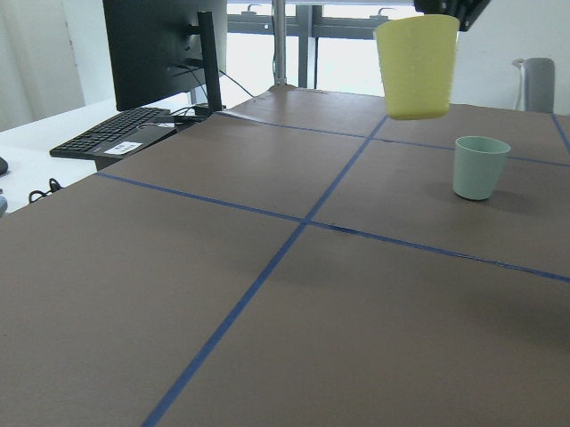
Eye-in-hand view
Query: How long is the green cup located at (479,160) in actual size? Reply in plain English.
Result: At its longest, the green cup located at (479,160) measures roughly 100 millimeters.
